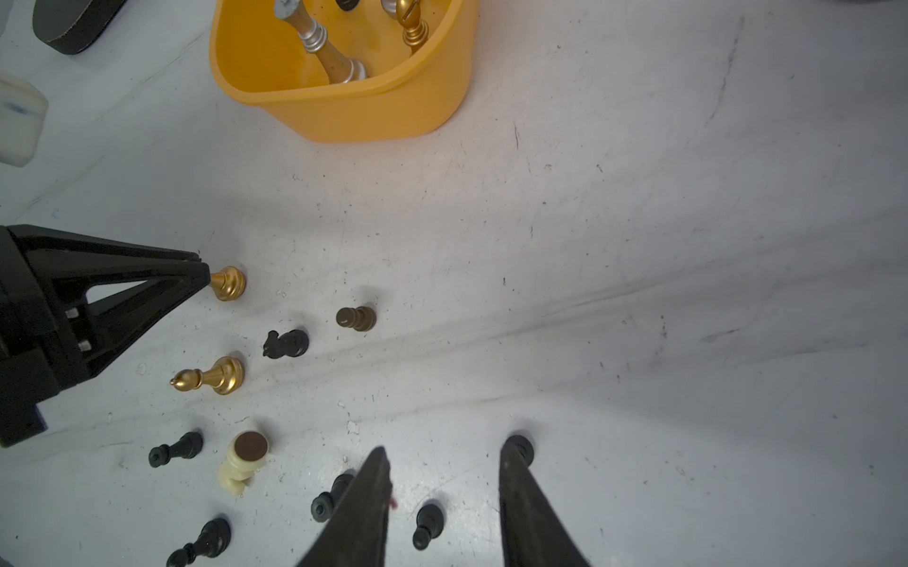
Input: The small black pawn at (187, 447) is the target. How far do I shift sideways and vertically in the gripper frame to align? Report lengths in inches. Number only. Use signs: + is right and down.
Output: (-7.1, 4.3)
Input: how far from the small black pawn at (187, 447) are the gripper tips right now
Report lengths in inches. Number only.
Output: 9.1
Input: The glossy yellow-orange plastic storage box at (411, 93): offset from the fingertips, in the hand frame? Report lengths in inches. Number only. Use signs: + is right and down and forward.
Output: (-0.7, -3.8, 5.2)
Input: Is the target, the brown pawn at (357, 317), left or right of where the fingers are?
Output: left
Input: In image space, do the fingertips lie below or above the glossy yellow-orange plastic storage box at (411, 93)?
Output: below
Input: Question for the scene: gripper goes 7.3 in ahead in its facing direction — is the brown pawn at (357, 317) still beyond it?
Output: no
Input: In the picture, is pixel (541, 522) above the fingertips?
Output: no
